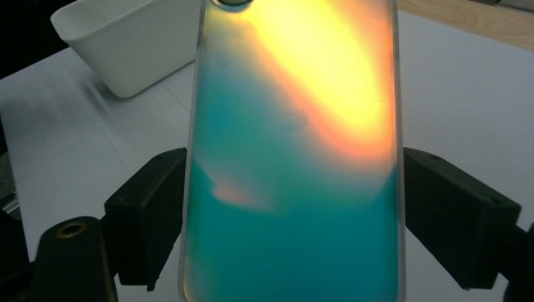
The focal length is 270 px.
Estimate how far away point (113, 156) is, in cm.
30.6
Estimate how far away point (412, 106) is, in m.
0.273
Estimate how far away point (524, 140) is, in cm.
23.0
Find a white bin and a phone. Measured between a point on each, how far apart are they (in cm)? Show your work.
White bin: at (130, 35), depth ≈ 30.1 cm
Phone: at (294, 224), depth ≈ 7.7 cm
Difference in the image plane ≈ 21.7 cm
Depth difference = 30.1 - 7.7 = 22.4 cm
Straight-line distance = √(difference in the image plane² + depth difference²) = √(21.7² + 22.4²) = 31.2 cm
